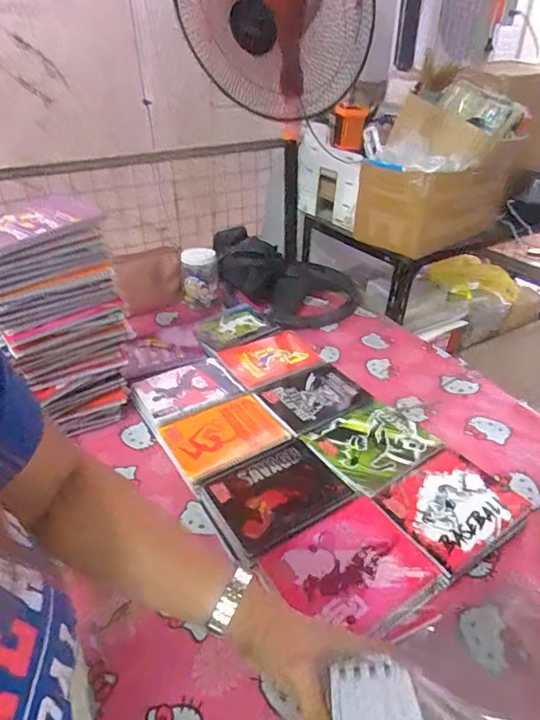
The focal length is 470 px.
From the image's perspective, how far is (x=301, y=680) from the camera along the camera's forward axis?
1.190 ft

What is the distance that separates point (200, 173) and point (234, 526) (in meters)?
1.133

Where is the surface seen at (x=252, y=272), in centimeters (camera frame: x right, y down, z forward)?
(-5.3, -26.9, 143.2)

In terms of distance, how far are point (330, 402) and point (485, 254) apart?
1.373 meters

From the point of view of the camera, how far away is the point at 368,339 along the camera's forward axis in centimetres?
121.3

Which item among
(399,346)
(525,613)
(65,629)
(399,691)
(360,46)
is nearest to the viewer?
(65,629)

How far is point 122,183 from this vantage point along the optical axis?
126.0cm

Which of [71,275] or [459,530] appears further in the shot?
[71,275]

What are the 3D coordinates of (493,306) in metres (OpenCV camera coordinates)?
(0.702, -0.166, 1.470)

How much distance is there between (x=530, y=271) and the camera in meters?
1.787

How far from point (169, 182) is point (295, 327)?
0.532 metres

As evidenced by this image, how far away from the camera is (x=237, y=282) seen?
142.1cm

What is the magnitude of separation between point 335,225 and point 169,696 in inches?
49.57

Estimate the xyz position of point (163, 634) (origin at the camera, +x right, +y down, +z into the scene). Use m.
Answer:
(-0.137, 0.354, 0.604)

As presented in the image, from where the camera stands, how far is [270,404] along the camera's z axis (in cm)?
92.0

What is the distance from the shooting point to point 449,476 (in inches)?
30.08

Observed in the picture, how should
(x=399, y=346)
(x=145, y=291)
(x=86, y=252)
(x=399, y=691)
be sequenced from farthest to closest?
1. (x=145, y=291)
2. (x=399, y=346)
3. (x=86, y=252)
4. (x=399, y=691)

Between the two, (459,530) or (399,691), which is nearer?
(399,691)

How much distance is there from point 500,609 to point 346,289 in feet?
3.149

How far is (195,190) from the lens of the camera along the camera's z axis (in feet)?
4.867

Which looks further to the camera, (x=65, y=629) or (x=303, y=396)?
(x=303, y=396)

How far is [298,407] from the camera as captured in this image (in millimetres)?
913

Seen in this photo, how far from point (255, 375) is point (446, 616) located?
0.568 m
